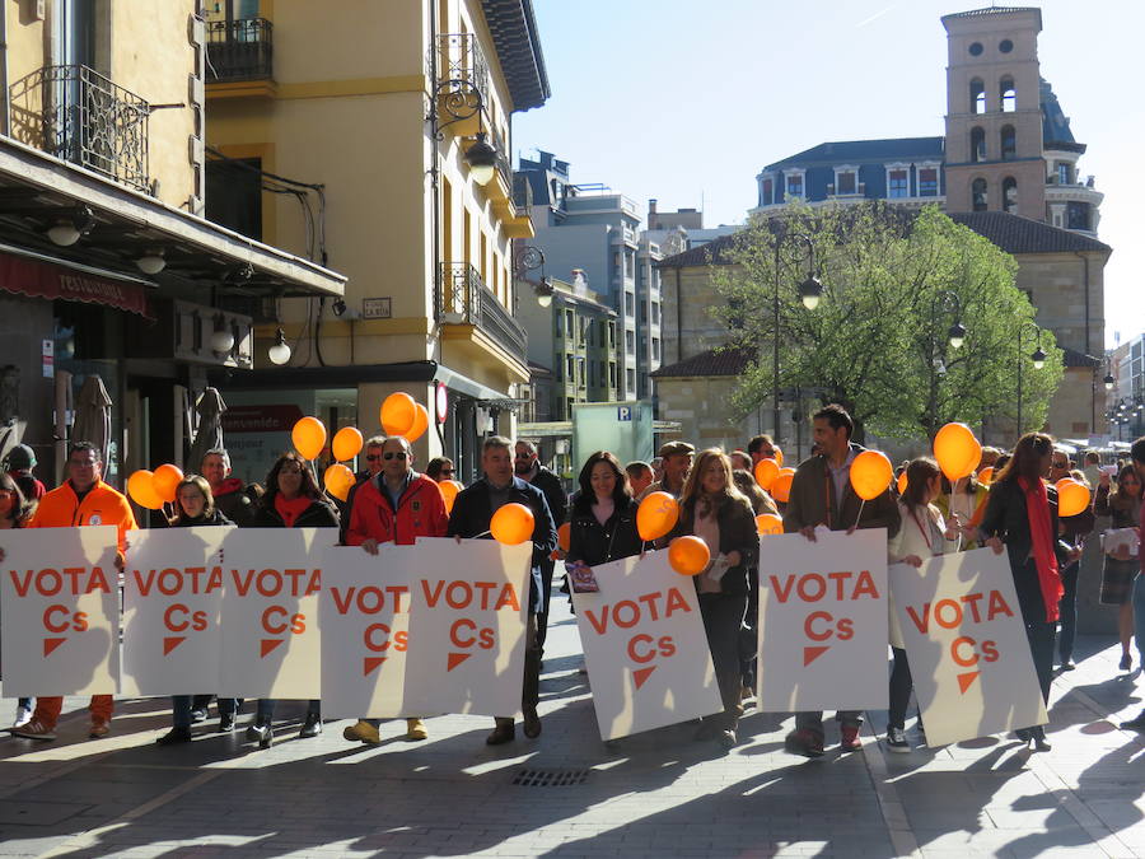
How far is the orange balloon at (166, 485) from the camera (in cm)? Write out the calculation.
Edge pixels: (167, 463), (167, 502)
Physical size: about 28.0 cm
Apparent size = 502 - 463 = 39 px
Focal length: about 1400 px
Depth = focal length * physical size / apparent size = 1400 * 28.0 / 39 = 1005.1 cm
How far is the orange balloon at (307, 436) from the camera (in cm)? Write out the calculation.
Edge pixels: (309, 416), (309, 461)
Physical size: about 33.5 cm
Apparent size = 461 - 416 = 45 px
Depth = focal length * physical size / apparent size = 1400 * 33.5 / 45 = 1042.2 cm
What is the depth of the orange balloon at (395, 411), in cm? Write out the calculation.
Edge pixels: (397, 391), (397, 436)
Physical size: about 31.4 cm
Apparent size = 436 - 391 = 45 px
Depth = focal length * physical size / apparent size = 1400 * 31.4 / 45 = 976.9 cm
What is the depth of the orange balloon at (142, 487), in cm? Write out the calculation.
Edge pixels: (145, 469), (145, 508)
Physical size: about 28.3 cm
Apparent size = 508 - 469 = 39 px
Depth = focal length * physical size / apparent size = 1400 * 28.3 / 39 = 1015.9 cm
